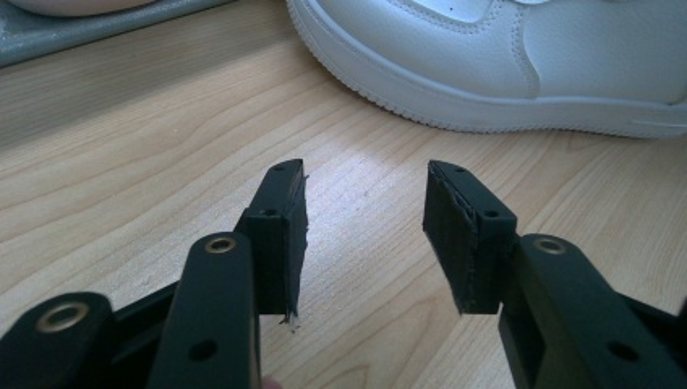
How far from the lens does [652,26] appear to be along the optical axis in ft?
0.549

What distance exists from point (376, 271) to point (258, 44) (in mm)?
143

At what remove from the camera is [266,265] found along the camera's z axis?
0.266 feet

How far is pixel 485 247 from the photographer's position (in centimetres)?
7.9

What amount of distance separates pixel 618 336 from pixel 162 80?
194 mm

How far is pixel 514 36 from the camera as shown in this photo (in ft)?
0.551

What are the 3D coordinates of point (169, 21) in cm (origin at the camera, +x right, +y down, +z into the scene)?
(-9.7, -9.6, 19.4)

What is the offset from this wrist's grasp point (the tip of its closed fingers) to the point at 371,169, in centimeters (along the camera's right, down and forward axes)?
(0.9, -0.8, 6.7)

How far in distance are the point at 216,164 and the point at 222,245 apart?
0.294ft

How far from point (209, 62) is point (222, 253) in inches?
5.78

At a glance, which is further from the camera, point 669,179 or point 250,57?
point 669,179

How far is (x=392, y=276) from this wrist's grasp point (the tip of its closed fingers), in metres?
0.059

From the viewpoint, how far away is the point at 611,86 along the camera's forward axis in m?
0.188

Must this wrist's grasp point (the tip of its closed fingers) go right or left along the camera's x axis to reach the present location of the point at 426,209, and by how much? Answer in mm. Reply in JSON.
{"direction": "right", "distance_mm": 22}

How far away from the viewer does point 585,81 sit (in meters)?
0.185

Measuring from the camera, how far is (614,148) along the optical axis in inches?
8.87

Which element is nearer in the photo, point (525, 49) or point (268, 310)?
point (268, 310)

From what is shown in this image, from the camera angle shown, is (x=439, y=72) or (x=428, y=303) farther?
(x=439, y=72)

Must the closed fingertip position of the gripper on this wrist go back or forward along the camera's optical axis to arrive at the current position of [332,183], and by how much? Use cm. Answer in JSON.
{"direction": "forward", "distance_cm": 5.7}

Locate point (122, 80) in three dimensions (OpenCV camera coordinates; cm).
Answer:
(-10.6, -5.5, 16.8)

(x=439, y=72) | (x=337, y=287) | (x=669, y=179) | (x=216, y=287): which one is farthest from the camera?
(x=669, y=179)

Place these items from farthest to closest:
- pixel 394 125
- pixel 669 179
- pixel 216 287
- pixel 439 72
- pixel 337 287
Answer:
pixel 669 179 → pixel 394 125 → pixel 439 72 → pixel 337 287 → pixel 216 287

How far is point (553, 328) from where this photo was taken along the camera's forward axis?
5.7cm

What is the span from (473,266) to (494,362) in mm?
83

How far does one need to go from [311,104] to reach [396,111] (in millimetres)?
46

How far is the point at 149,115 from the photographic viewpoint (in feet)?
0.530

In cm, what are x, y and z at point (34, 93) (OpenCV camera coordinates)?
(-13.7, -4.5, 15.4)
